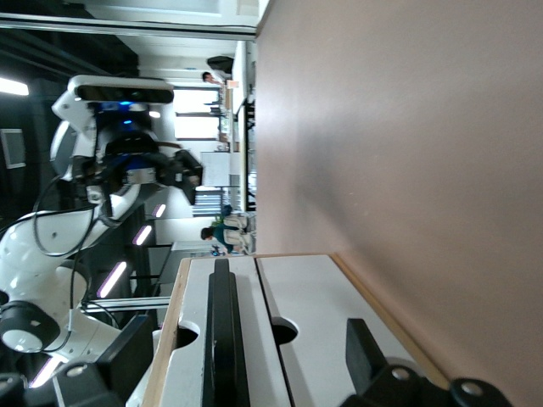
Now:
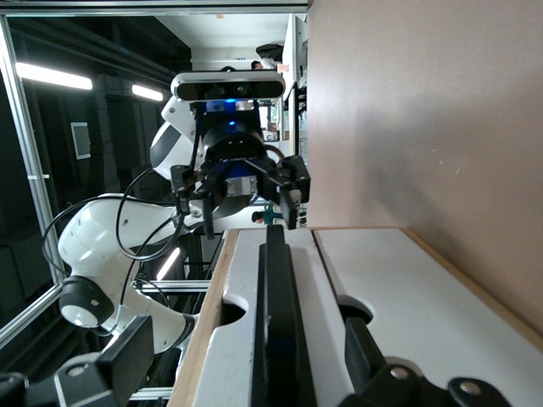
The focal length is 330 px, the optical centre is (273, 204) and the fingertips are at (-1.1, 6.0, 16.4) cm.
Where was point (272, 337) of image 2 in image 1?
[217, 355]
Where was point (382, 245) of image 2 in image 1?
[312, 270]
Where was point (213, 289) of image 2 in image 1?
[170, 317]
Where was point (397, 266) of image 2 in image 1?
[322, 290]
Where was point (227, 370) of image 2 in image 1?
[184, 383]
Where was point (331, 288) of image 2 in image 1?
[267, 311]
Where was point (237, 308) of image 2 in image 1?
[191, 332]
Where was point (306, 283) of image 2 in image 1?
[247, 308]
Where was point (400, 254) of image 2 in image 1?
[326, 279]
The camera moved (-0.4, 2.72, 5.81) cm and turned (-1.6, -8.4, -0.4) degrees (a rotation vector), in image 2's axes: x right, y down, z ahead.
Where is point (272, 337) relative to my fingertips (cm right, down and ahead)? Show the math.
In image 1: (217, 355)
Lens distortion: small
Without the rotation = (217, 355) rotated by (1.6, 8.4, 0.4) degrees = (265, 342)
Parallax in x = 265 - 272 = -7 px, too small to triangulate
Depth by eye ~ 13.1 cm
Right of the camera = (x - centre x) * depth / focal length = (272 - 273) * 13.1 / 330 = 0.0 cm
Down from the camera = (y - centre y) * depth / focal length = (337 - 204) * 13.1 / 330 = 5.3 cm
From the fingertips = (right, down, depth) - fingertips = (0.0, 5.3, 13.1) - (-1.1, 6.0, 16.4) = (1.1, -0.7, -3.3) cm
Between the fingers? maybe
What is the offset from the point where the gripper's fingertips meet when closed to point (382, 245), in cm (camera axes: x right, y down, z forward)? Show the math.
In image 1: (312, 270)
Lens distortion: small
Without the rotation = (312, 270) rotated by (1.6, 8.4, 0.4) degrees = (361, 263)
Parallax in x = 361 - 382 = -21 px
Pixels from centre = 361 - 273 = 88 px
Depth = (focal length * move right - pixels from centre * move ahead) / parallax = (330 * (-0.4) - 88 * 5.81) / (-21) = (-132 - 511.28) / (-21) = -643.28 / (-21) = 30.6 cm
Right of the camera = (x - centre x) * depth / focal length = (382 - 273) * 30.6 / 330 = 10.1 cm
Down from the camera = (y - centre y) * depth / focal length = (245 - 204) * 30.6 / 330 = 3.8 cm
From the fingertips = (right, down, depth) - fingertips = (10.1, 3.8, 30.6) - (-1.1, 6.0, 16.4) = (11.2, -2.2, 14.2) cm
Between the fingers? no
